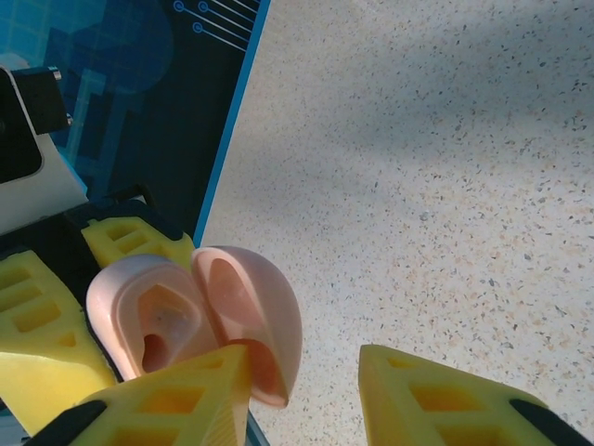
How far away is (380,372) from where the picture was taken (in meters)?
0.073

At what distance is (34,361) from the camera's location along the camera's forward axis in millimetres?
88

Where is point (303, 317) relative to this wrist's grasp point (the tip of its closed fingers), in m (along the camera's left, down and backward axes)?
(-0.005, 0.060, -0.289)

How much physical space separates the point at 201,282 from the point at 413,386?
0.186 ft

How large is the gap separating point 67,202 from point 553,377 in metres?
0.259

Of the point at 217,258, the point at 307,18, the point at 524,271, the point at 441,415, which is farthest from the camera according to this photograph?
the point at 307,18

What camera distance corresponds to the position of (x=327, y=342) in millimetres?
346

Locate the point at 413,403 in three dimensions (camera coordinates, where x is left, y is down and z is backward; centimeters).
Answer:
(-2.0, 3.1, -6.2)

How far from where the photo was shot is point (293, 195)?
0.445m

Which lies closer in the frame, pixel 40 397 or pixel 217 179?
pixel 40 397

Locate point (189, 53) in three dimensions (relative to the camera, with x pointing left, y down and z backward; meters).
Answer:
(0.196, -0.314, -0.653)

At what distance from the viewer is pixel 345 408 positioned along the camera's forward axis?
31.0 centimetres

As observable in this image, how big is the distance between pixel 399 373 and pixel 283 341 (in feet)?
0.091

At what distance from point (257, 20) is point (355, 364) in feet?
2.093

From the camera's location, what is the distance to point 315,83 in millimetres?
454

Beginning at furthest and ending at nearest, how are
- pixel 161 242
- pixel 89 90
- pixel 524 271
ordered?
pixel 89 90, pixel 524 271, pixel 161 242

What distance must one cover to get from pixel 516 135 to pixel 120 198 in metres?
0.240

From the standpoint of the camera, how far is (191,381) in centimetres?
7.1

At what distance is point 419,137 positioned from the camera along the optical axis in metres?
0.302

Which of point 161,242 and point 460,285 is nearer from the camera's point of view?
point 161,242

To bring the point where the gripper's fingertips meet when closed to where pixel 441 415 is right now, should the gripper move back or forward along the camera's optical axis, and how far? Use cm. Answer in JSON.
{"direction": "back", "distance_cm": 3.5}

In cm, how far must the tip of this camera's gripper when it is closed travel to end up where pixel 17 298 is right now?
8.7

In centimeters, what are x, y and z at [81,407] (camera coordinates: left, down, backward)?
(3.7, 3.1, -6.2)

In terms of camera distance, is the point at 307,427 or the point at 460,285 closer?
the point at 460,285

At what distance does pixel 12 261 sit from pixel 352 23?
1.351ft

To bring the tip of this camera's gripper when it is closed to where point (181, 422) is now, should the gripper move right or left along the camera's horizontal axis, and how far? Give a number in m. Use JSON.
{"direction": "left", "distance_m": 0.020}

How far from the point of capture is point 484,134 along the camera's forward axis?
25.5cm
